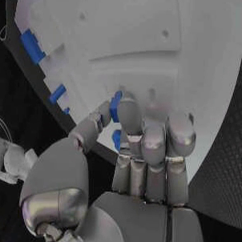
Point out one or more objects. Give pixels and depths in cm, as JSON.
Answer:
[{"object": "board", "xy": [155, 34], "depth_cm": 6.9}]

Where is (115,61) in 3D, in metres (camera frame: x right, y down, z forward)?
(-0.005, -0.050, 0.112)

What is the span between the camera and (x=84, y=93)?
7.49 inches

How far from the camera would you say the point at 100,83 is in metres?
0.138

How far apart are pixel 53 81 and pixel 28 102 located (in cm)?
45.4

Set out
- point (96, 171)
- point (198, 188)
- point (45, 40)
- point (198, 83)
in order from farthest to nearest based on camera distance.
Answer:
point (96, 171)
point (198, 188)
point (45, 40)
point (198, 83)

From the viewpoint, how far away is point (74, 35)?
113 millimetres

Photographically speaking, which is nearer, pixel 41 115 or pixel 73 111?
pixel 73 111

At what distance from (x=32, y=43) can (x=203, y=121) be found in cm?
26.3

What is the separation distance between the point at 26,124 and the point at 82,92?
1.884 ft

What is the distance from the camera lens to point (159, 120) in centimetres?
12.1

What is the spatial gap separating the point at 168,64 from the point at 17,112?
701 mm

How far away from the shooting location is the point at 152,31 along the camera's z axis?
6.8 centimetres

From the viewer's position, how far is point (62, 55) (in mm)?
150

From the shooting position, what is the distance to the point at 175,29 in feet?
0.195

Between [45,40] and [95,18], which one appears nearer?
[95,18]

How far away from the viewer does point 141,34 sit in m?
0.074

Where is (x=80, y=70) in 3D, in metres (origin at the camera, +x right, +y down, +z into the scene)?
(-0.060, -0.062, 0.152)
